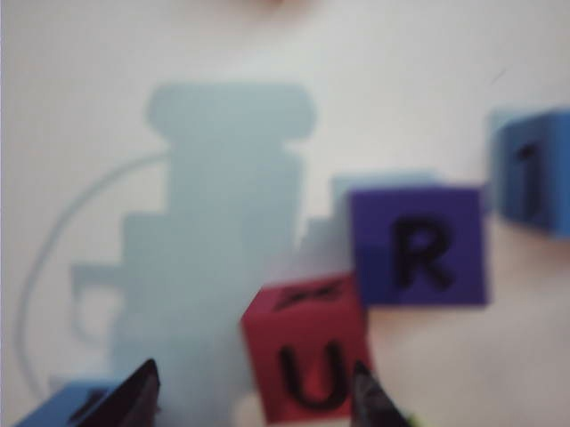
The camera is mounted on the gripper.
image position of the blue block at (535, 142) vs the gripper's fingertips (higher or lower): Higher.
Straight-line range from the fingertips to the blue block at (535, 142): 14 centimeters.
